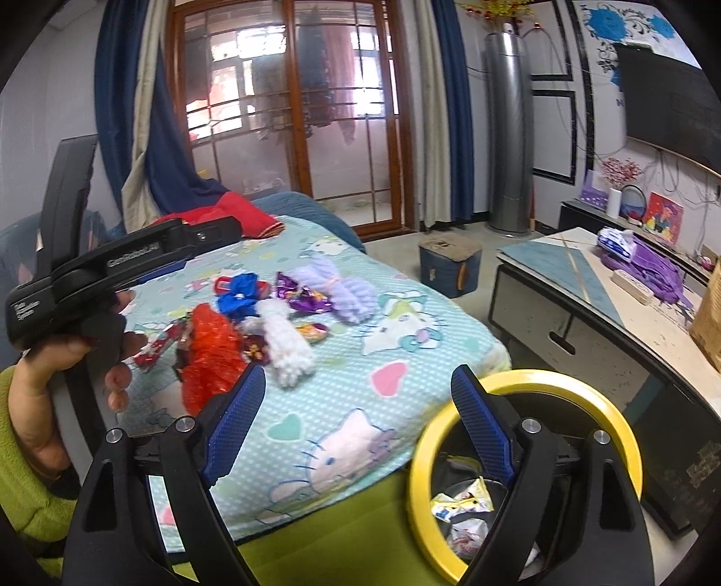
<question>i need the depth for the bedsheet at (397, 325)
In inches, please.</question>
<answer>11.8 inches</answer>
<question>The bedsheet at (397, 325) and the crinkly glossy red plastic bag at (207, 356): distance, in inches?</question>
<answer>7.7 inches</answer>
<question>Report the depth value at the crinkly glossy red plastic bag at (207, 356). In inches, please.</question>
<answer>8.3 inches</answer>
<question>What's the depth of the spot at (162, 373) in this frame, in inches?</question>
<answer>10.0 inches</answer>
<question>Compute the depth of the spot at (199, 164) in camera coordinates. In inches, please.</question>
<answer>58.9 inches</answer>
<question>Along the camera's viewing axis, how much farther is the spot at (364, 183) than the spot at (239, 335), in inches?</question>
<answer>70.6 inches</answer>
